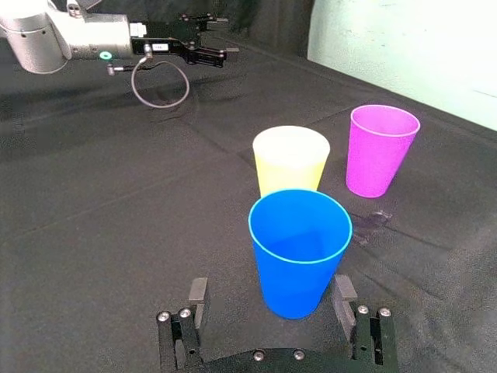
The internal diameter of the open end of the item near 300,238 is 2 inches.
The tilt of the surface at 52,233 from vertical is 90°.
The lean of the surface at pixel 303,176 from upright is 8°.
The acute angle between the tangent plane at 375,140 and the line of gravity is 5°.
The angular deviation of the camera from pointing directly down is 51°.
